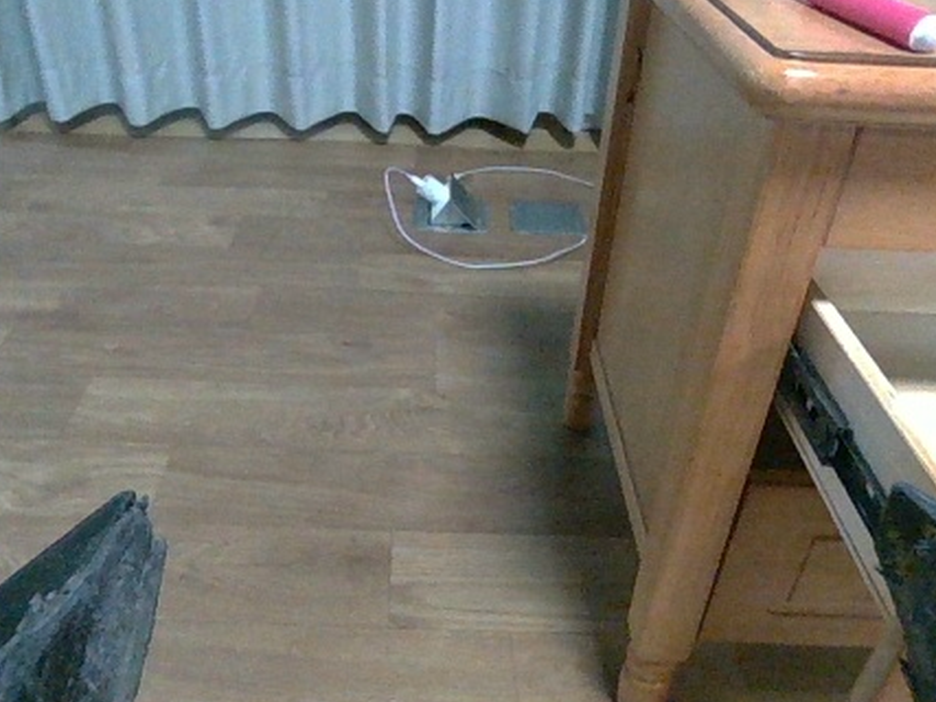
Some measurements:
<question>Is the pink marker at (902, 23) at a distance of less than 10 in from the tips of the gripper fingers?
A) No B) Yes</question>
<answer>A) No</answer>
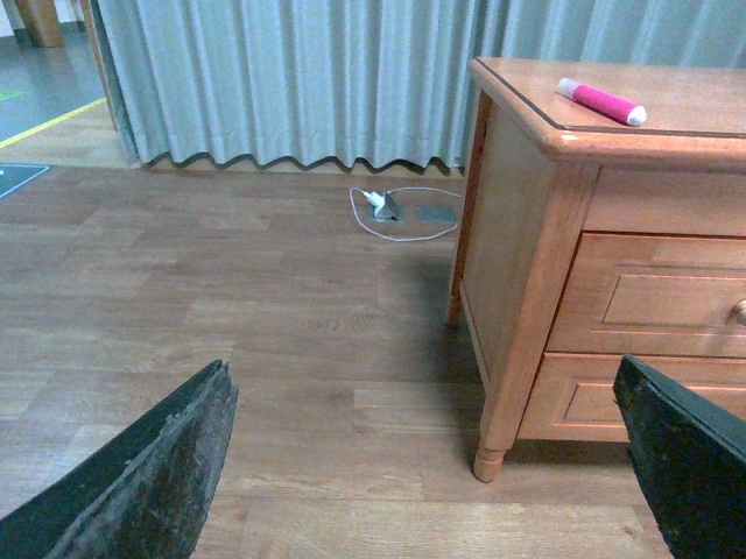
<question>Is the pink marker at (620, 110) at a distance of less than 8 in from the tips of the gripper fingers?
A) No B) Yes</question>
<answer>A) No</answer>
